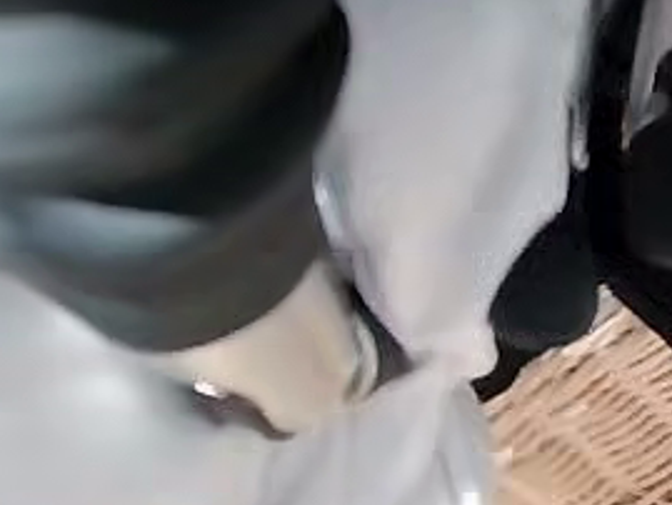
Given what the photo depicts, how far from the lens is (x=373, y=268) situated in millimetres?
84

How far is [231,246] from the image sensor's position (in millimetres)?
63

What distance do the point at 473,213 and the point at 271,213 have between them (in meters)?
0.03

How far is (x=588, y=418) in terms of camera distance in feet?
0.80

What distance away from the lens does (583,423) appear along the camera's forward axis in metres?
0.24

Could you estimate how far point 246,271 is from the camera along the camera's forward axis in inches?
2.60

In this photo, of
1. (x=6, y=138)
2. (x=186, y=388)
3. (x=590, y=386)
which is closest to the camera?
(x=6, y=138)

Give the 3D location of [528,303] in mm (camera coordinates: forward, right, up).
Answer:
(108, 27, -7)

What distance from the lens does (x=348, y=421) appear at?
95 mm

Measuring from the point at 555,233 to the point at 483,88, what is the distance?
3.5 cm

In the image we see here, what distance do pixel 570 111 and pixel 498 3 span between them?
0.056 feet

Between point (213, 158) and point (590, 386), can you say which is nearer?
point (213, 158)

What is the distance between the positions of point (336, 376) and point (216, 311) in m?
0.02

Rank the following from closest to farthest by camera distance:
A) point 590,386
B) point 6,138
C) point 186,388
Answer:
point 6,138 → point 186,388 → point 590,386

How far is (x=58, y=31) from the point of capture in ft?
0.17

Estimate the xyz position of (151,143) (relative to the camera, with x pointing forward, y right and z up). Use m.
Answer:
(0.056, -0.012, 0.007)

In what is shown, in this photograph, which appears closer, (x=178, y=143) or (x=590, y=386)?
(x=178, y=143)

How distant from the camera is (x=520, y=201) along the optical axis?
0.293 ft

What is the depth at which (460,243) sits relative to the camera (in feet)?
0.29

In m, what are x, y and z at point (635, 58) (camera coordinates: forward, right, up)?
(0.103, 0.039, 0.025)

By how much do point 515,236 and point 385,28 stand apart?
0.03 metres
